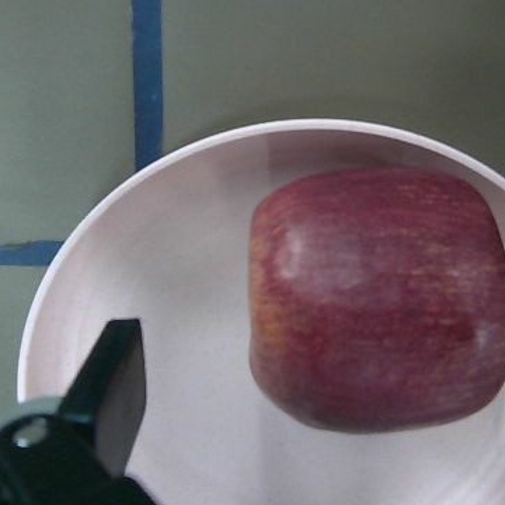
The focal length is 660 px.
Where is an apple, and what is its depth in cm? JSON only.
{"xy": [383, 312], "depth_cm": 15.3}
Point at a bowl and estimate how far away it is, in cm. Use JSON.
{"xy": [159, 253], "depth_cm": 22.3}
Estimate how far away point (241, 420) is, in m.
0.24
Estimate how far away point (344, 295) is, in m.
0.15
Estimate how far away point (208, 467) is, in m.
0.25
